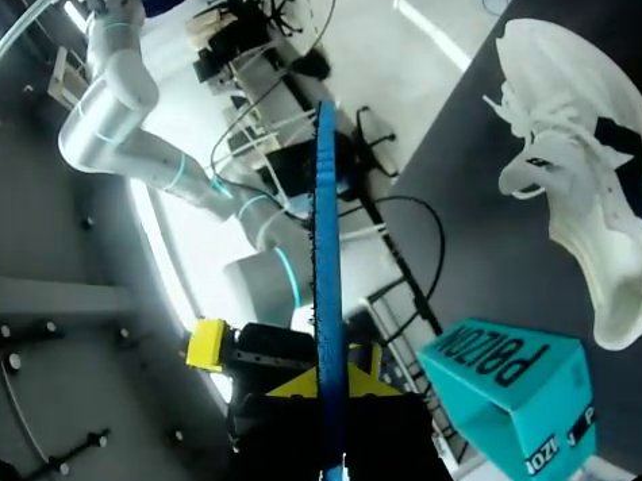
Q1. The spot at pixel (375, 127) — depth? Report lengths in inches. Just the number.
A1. 89.7

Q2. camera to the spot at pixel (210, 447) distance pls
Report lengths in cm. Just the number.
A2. 252.2

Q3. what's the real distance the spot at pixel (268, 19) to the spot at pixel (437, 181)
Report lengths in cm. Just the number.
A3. 328.8

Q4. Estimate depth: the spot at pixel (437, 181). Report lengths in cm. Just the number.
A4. 50.1

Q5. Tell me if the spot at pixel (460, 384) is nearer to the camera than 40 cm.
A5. No

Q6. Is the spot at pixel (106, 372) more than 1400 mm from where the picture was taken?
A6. Yes

